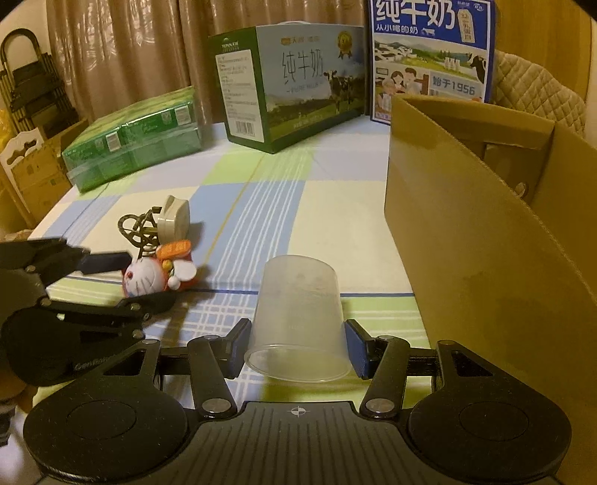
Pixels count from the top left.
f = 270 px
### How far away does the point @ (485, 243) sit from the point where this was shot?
3.9 inches

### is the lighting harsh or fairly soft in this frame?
Fairly soft indoor light

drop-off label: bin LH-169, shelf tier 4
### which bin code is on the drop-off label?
The bin code is LH-169.

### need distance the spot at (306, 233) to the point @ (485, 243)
7.4 inches

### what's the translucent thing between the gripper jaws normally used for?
It looks like a plastic cup, normally used for holding drinks.

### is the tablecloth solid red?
No, it's plaid in blue, green, yellow and white.

